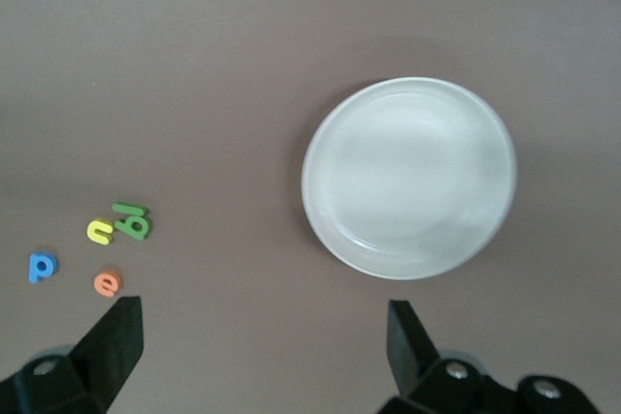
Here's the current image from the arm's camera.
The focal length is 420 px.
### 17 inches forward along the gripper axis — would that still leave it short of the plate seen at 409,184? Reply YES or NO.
NO

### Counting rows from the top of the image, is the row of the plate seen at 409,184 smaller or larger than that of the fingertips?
smaller

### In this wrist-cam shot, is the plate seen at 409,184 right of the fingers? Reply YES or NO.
YES

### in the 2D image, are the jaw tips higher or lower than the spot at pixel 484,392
higher

